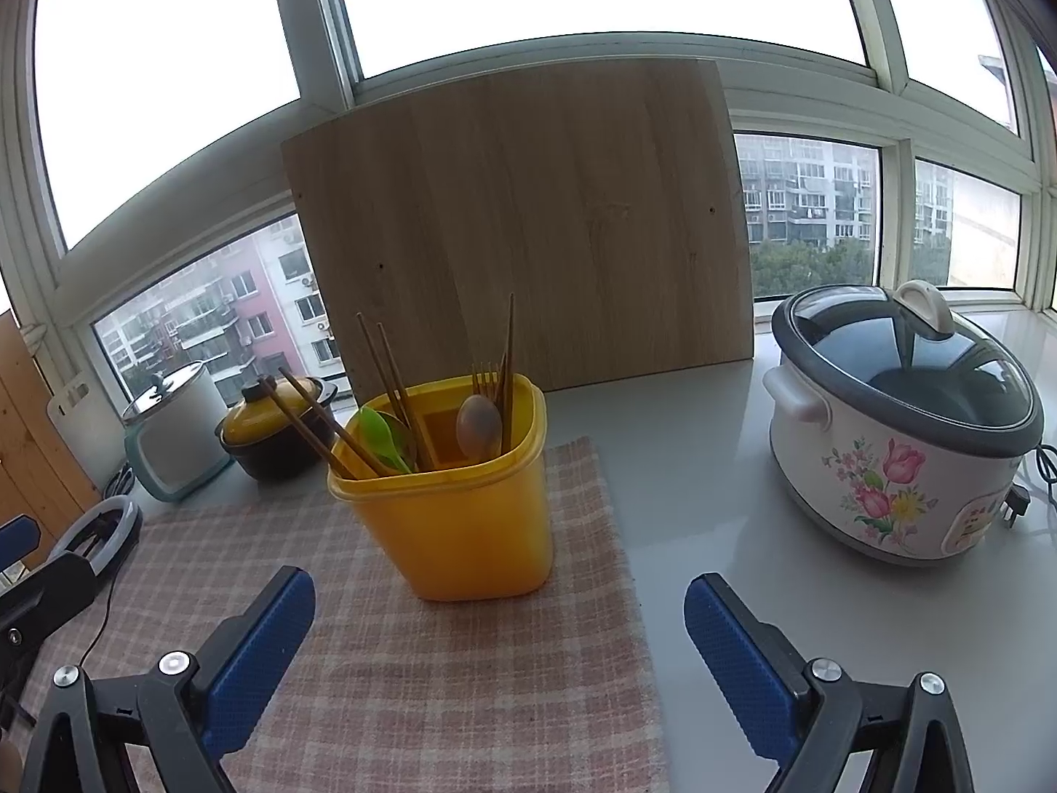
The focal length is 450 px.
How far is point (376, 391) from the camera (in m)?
0.59
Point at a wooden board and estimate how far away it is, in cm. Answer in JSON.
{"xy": [583, 188], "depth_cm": 45.4}
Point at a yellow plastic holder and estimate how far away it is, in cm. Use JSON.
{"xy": [465, 532], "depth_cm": 28.0}
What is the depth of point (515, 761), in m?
0.23
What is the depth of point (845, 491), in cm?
25.0
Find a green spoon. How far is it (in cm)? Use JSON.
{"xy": [373, 431], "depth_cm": 32.7}
